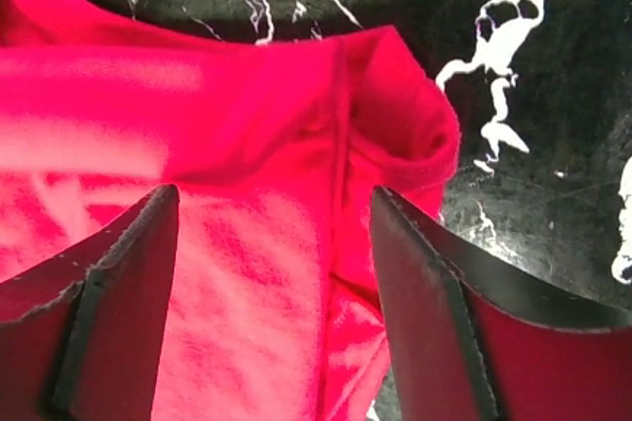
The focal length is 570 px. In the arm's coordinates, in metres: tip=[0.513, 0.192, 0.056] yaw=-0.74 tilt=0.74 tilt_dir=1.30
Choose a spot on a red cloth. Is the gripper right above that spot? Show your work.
Red cloth: pixel (26, 112)
Where the gripper would land: (289, 186)
Offset right in the image ≈ -0.076 m
Offset up in the image ≈ 0.020 m
Image right, in the arm's axes = (cos(yaw), sin(yaw)) = (cos(-0.74), sin(-0.74)) = (0.738, -0.674)
Image up, in the arm's axes = (-sin(yaw), cos(yaw)) = (0.674, 0.738)
Move = offset right × image right + offset up × image up = -0.076 × (0.738, -0.674) + 0.020 × (0.674, 0.738) = (-0.043, 0.066) m
New position = tip + move = (0.513, 0.192) + (-0.043, 0.066) = (0.470, 0.258) m
Length of the move = √((-0.043)² + 0.066²) = 0.079 m
Lined up (within 0.02 m)? 0.079 ≥ 0.02, so no
